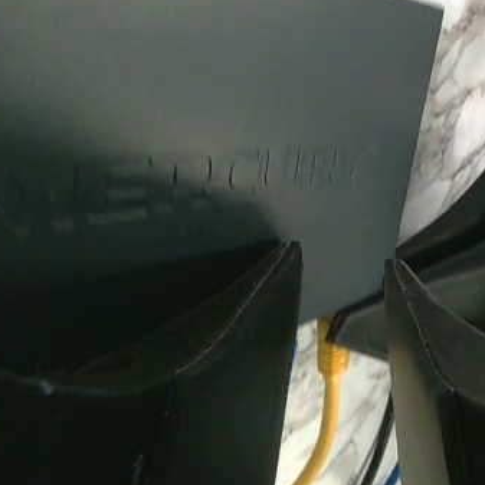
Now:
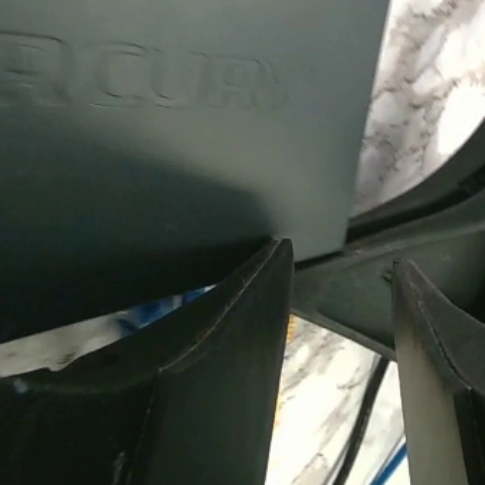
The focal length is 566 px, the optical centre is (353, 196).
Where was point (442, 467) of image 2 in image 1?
on the gripper
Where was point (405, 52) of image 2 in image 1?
hidden
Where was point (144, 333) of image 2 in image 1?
on the gripper
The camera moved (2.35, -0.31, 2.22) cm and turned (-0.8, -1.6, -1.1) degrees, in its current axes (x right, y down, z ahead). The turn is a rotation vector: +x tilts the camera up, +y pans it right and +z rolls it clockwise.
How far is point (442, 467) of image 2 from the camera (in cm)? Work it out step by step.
In image 1: it moves with the camera, so can't triangulate
Depth by eye: about 6.4 cm
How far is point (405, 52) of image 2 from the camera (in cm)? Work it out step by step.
In image 1: hidden, so can't triangulate
Depth by eye: about 25.1 cm
